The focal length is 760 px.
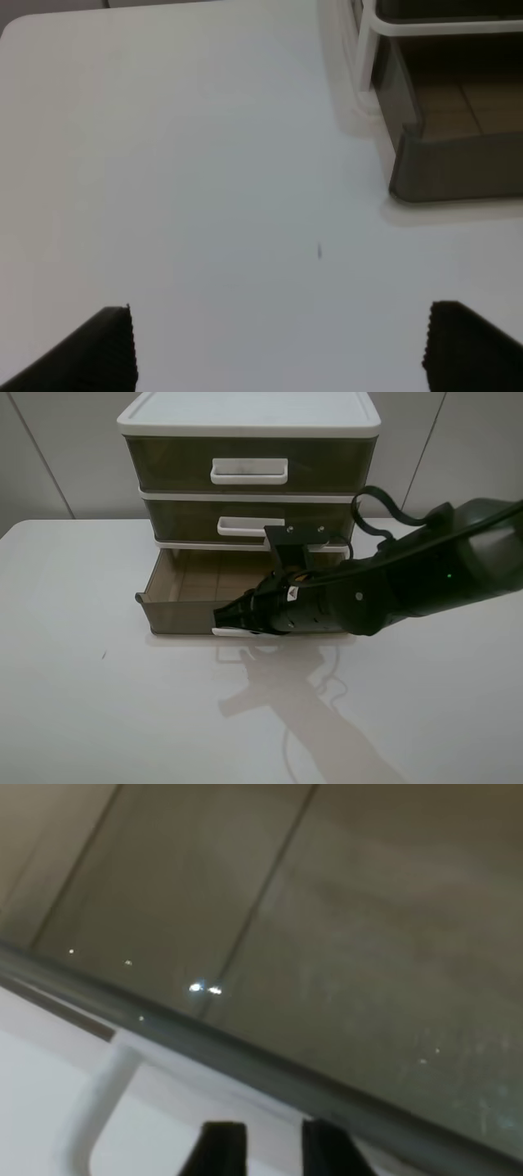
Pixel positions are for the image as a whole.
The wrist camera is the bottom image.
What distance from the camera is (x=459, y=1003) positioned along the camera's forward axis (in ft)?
0.763

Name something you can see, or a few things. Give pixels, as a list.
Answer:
- handle (76,1155)

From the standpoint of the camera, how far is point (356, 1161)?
101mm

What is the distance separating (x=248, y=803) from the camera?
0.893 feet

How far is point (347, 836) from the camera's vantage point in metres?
0.258

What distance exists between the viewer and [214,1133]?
0.364ft
